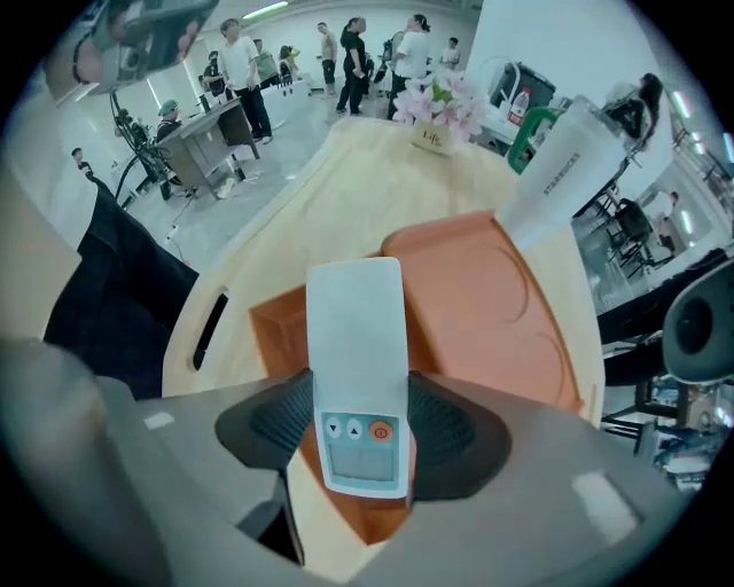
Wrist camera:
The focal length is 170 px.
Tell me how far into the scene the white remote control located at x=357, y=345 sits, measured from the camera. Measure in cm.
roughly 9.9 cm
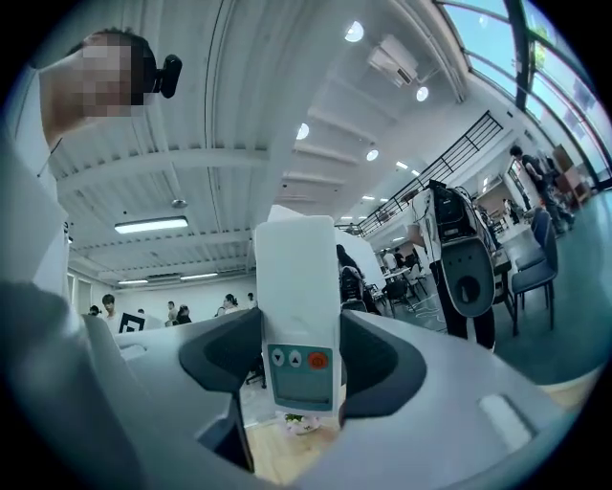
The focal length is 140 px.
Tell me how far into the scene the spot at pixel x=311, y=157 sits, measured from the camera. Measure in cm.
roughly 558.1 cm
